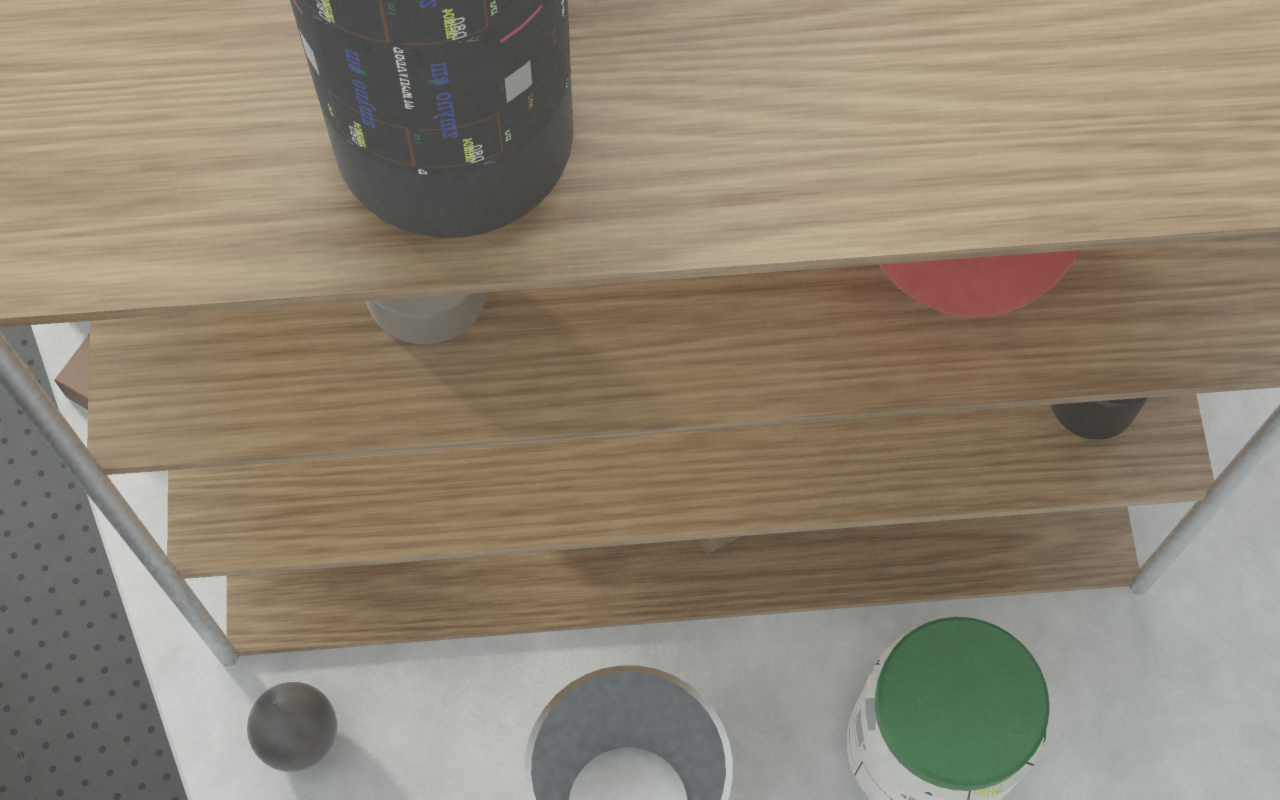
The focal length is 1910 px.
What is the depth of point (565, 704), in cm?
85.3
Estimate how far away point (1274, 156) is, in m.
0.60
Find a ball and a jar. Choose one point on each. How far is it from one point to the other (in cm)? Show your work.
Ball: pixel (292, 726), depth ≈ 89.8 cm
Jar: pixel (949, 715), depth ≈ 83.9 cm
Offset in the image plane ≈ 29.9 cm
Depth offset = 89.8 - 83.9 = 5.9 cm
Total distance = √(offset in the image plane² + depth offset²) = √(29.9² + 5.9²) = 30.5 cm
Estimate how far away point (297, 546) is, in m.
0.83
